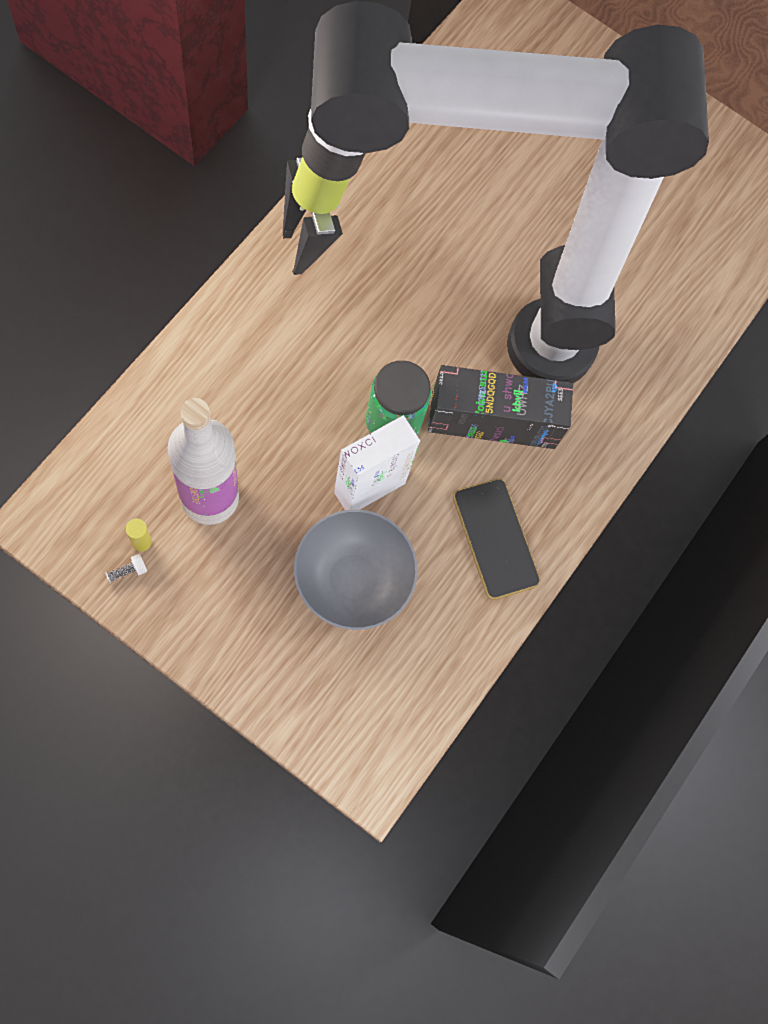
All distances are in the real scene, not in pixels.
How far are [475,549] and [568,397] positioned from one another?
230mm

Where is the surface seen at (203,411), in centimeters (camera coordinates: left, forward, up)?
(19.0, 123.5, 10.6)

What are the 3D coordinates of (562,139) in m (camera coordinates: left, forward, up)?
(-0.263, 1.726, 0.549)

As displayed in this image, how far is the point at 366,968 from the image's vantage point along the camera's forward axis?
2.126 metres

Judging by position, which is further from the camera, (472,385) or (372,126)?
(472,385)

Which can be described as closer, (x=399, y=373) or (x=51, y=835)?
(x=399, y=373)

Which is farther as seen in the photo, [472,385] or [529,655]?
[529,655]

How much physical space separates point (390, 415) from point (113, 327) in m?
1.160

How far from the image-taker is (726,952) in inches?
86.28

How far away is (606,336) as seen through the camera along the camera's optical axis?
1.472 metres

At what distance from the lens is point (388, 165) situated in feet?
5.535

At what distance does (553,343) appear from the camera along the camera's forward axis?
1.496 metres

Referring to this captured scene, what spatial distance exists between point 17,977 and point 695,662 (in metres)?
1.326

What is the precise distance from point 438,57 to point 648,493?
4.892ft

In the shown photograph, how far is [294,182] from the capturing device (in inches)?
50.12

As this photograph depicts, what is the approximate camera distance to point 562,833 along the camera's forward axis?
1630 mm

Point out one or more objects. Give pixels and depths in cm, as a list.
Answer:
- phone [496, 539]: 153.2 cm
- cylinder [138, 535]: 143.3 cm

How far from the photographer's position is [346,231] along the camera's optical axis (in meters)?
1.650
